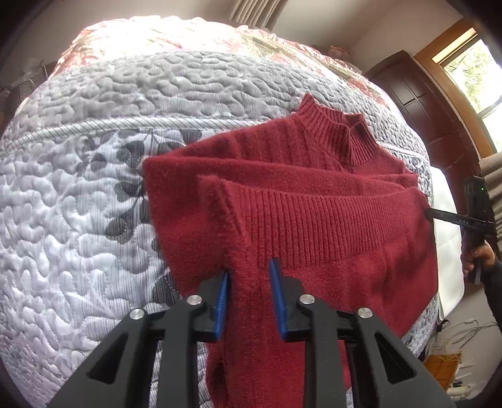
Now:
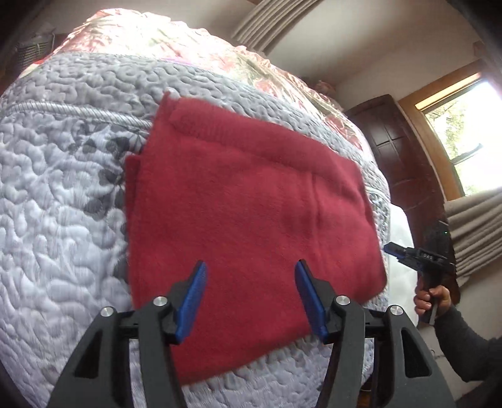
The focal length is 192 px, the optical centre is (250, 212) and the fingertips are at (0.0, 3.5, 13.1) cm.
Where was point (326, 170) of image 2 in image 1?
[368, 141]
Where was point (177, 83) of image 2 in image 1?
[184, 70]
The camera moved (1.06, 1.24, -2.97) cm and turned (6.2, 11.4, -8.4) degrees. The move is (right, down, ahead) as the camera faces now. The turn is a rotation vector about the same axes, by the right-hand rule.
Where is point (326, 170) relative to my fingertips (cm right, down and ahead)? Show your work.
In image 1: (368, 141)
Lens distortion: too large to triangulate
Estimated depth ~ 32.7 cm
Right of the camera ~ 13.9 cm
Down from the camera ~ -7.8 cm
Offset = (right, down, depth) - fingertips = (13.9, -7.8, 32.7) - (0.0, 3.5, 13.1) = (13.9, -11.3, 19.6) cm
Between the fingers? no
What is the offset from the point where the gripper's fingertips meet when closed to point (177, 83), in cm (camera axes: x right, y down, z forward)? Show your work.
In image 1: (184, 70)
Lens distortion: too large to triangulate
Estimated depth ~ 21.6 cm
Right of the camera ~ -10.5 cm
Down from the camera ~ -18.6 cm
Offset = (right, down, depth) - fingertips = (-10.5, -18.6, 21.6) - (0.0, 3.5, 13.1) = (-10.5, -22.1, 8.5) cm
Between the fingers? no
